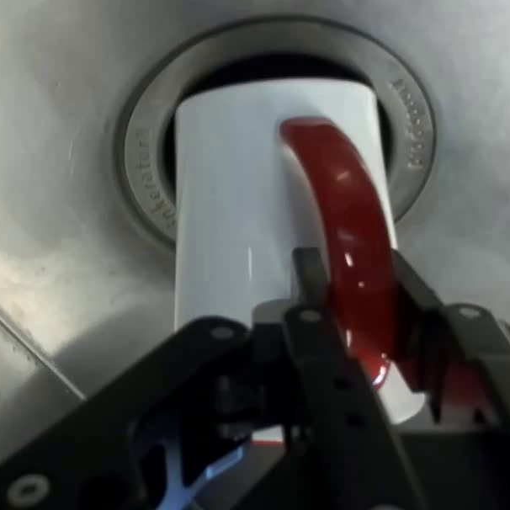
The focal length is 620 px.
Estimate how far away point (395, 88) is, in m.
0.205
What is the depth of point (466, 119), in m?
0.215
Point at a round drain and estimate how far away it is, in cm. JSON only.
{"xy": [260, 50], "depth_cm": 19.5}
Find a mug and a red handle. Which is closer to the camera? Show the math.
Mug: at (279, 142), depth ≈ 18.2 cm
Red handle: at (327, 155), depth ≈ 15.6 cm
Comparison: 15.6 < 18.2
Closer: red handle
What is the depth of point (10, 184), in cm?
22.8
